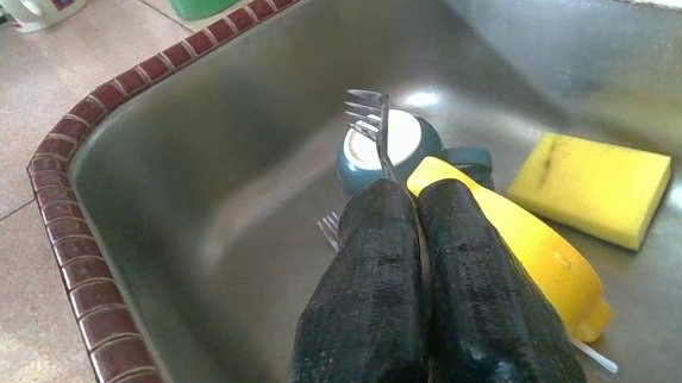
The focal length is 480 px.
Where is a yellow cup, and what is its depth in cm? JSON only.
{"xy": [569, 283], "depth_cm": 23.5}
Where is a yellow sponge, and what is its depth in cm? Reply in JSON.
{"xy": [599, 188], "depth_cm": 32.5}
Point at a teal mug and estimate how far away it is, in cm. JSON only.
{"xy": [413, 138], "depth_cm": 31.6}
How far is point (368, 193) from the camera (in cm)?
9.3
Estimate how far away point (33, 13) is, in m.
0.465
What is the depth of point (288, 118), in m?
0.426
